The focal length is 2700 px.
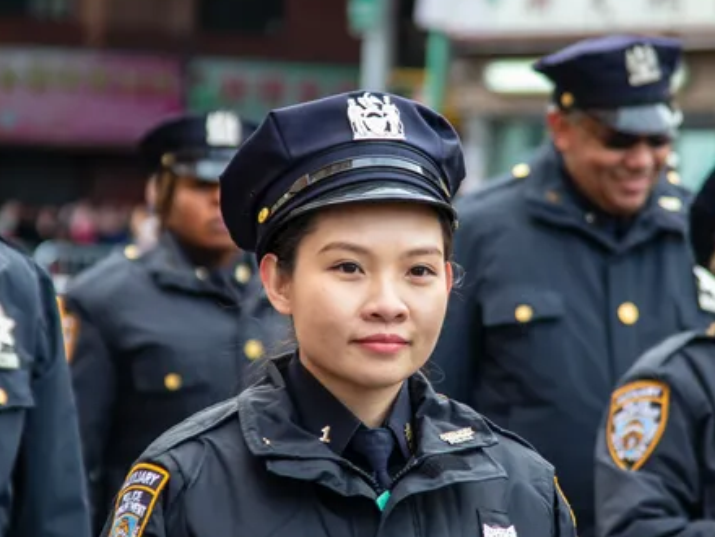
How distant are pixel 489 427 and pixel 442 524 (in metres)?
0.32

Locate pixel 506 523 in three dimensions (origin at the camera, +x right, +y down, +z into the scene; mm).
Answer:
(250, 427, 4523)

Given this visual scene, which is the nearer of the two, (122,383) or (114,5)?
(122,383)

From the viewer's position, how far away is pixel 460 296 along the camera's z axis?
8095 millimetres

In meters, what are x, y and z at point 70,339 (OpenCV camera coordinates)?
(-0.99, 0.24, 9.33)

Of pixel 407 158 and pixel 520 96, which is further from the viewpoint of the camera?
pixel 520 96

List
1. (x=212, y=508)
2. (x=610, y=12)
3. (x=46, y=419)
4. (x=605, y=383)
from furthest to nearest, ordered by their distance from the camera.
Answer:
(x=610, y=12) → (x=605, y=383) → (x=46, y=419) → (x=212, y=508)

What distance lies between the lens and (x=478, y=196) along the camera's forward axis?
337 inches

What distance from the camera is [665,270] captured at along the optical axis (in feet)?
27.4

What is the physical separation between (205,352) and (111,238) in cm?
2316

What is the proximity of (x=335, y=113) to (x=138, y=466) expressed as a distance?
675 mm

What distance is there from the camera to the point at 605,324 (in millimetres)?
8192

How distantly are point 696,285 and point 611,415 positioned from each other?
1628 millimetres

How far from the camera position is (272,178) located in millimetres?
4546

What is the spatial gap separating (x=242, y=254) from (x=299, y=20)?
3336 centimetres

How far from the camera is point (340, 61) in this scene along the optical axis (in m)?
43.0

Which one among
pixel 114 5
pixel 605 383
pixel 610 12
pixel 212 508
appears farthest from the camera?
pixel 114 5

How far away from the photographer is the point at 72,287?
9.62m

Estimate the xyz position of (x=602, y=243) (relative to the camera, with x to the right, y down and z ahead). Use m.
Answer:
(0.75, -0.08, 8.28)

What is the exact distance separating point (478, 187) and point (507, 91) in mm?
18493

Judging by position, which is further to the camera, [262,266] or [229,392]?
[229,392]

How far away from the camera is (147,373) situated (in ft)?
30.2

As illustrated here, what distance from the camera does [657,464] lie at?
21.6 feet
